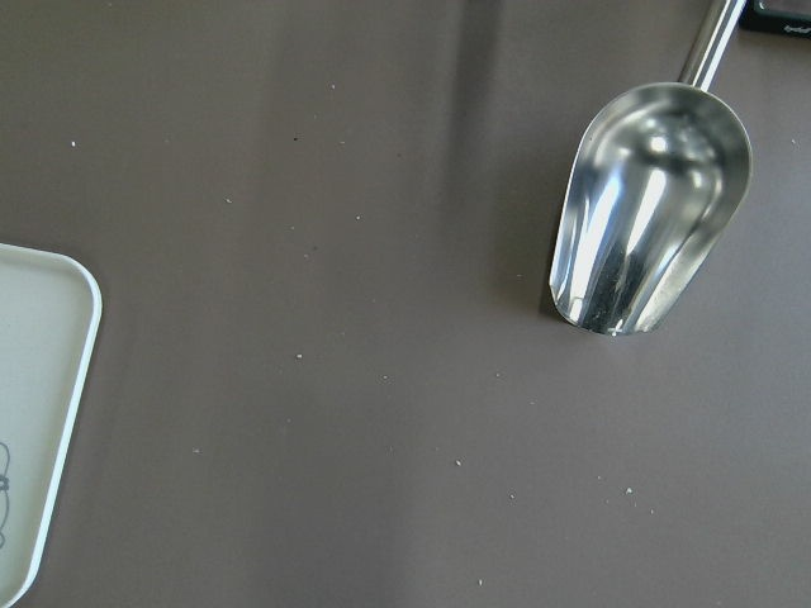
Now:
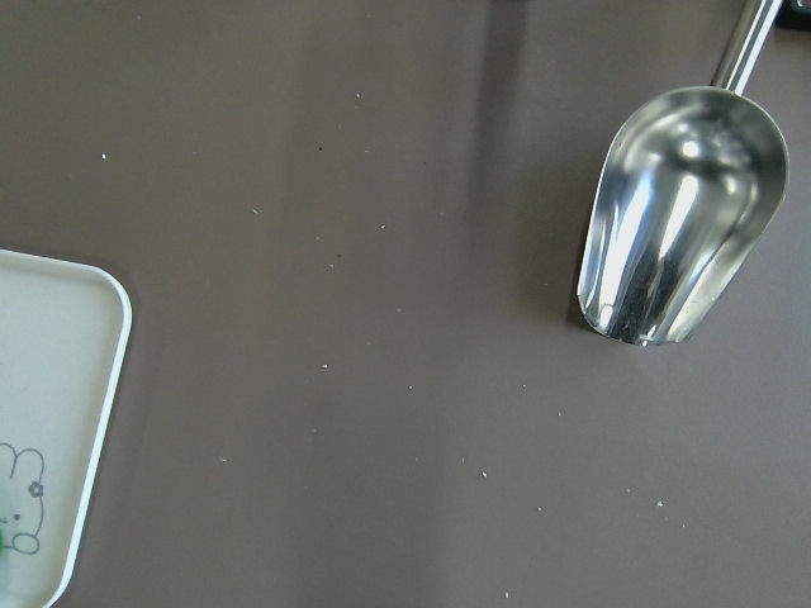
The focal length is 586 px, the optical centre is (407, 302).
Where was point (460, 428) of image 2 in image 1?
[434, 418]
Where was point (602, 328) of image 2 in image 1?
[573, 319]
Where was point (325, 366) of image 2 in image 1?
[299, 356]
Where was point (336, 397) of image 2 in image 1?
[310, 387]
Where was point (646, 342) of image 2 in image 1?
[615, 333]
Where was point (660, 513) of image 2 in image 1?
[630, 500]
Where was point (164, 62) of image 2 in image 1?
[136, 50]
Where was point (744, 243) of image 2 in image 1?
[709, 236]
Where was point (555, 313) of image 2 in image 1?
[528, 303]
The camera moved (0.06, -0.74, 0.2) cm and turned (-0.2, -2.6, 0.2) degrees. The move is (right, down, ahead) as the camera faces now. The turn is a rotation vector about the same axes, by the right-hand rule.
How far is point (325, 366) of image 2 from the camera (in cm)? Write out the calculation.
Same point in image 1: (299, 356)
Lens distortion: small
Corrected for the turn = (299, 356) rotated by (0.2, 2.6, -0.2) degrees = (326, 354)
Disparity in y = 354 - 366 = -12 px
Pixels from centre = 354 - 302 = 52 px
Depth = (focal length × move down - pixels from centre × move ahead) / disparity = (586 × (-0.74) - 52 × 0.2) / (-12) = (-433.64 - 10.4) / (-12) = -444.04 / (-12) = 37.0 cm
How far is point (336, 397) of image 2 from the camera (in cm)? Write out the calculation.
Same point in image 1: (310, 387)
Lens distortion: small
Corrected for the turn = (310, 387) rotated by (0.2, 2.6, -0.2) degrees = (337, 385)
Disparity in y = 385 - 397 = -12 px
Pixels from centre = 385 - 302 = 83 px
Depth = (focal length × move down - pixels from centre × move ahead) / disparity = (586 × (-0.74) - 83 × 0.2) / (-12) = (-433.64 - 16.6) / (-12) = -450.24 / (-12) = 37.5 cm
